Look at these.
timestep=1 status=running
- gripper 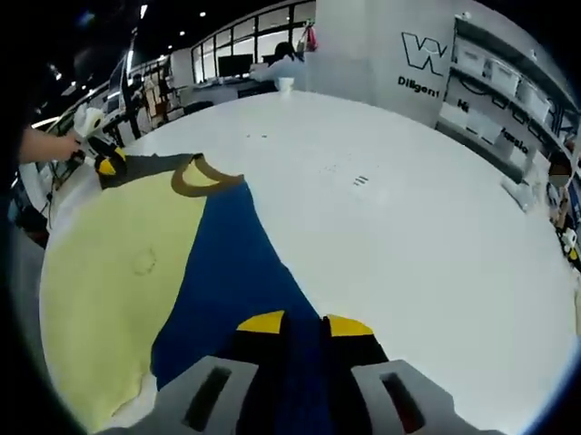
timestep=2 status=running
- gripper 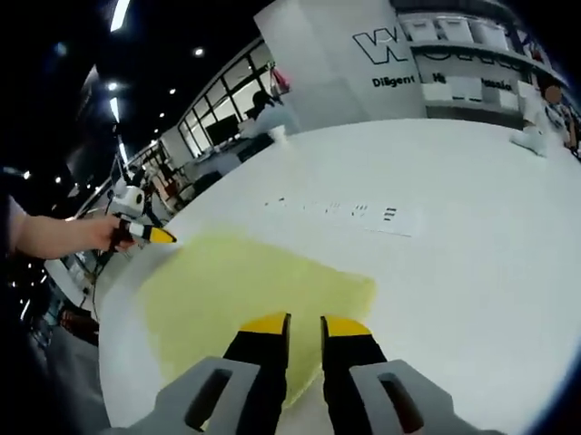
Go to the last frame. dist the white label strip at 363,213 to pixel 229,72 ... 462.5 centimeters
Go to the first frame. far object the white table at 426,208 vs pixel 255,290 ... the white table at 426,208
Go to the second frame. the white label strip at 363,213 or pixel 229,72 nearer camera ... the white label strip at 363,213
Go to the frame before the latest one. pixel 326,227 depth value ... 17.5 centimeters
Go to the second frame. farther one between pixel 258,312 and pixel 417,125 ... pixel 417,125
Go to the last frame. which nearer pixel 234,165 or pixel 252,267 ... pixel 252,267
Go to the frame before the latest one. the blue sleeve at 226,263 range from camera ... 14.3 centimeters
